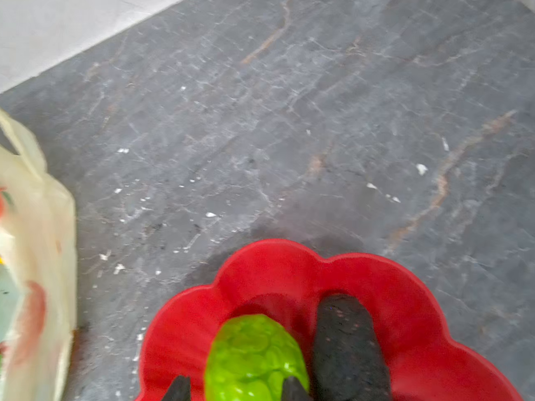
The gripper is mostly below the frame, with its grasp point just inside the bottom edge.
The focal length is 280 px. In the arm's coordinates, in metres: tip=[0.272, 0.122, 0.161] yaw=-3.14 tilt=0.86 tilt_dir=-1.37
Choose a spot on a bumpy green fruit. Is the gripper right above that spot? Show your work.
Bumpy green fruit: pixel (254, 357)
Spot straight below the gripper: (264, 368)
Gap right in the picture: about -0.007 m
Gap up in the picture: about 0.006 m
Picture right, in the arm's axes = (cos(yaw), sin(yaw)) = (cos(-3.14), sin(-3.14)) = (-1.000, -0.002)
Picture up, in the arm's axes = (-sin(yaw), cos(yaw)) = (0.002, -1.000)
Move = gap right * picture right + gap up * picture up = -0.007 * (-1.000, -0.002) + 0.006 * (0.002, -1.000) = (0.007, -0.006) m
New position = tip + move = (0.272, 0.122) + (0.007, -0.006) = (0.279, 0.116) m
Length of the move = sqrt(0.007^2 + (-0.006)^2) = 0.009 m
Lined up (within 0.02 m)? 0.009 < 0.02, so yes
